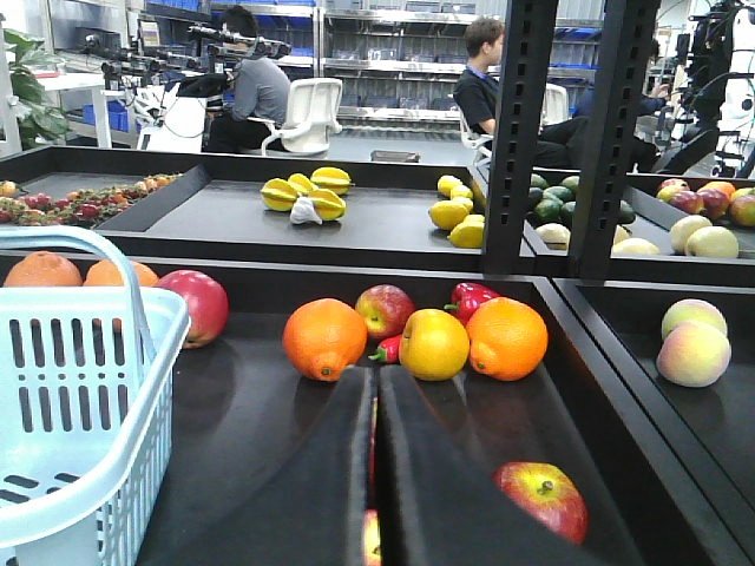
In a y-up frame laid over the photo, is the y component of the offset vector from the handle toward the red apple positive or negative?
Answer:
negative
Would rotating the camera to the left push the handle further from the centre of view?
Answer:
no
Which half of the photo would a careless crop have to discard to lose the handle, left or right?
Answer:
left
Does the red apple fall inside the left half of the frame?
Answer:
no
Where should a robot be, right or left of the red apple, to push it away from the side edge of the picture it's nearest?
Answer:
right
